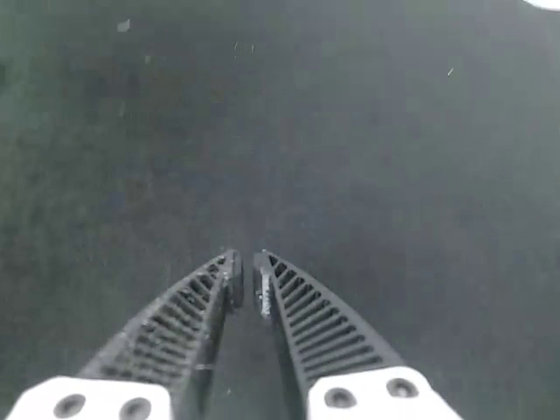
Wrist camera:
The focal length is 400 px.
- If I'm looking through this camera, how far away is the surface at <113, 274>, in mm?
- It's about 179 mm away.
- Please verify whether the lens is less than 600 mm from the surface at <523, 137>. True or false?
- True.
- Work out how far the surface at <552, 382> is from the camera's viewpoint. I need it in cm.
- Somewhere near 21.5 cm.
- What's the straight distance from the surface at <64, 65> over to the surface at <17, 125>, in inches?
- 1.9 in or so.
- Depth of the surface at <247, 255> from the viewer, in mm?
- About 200 mm.
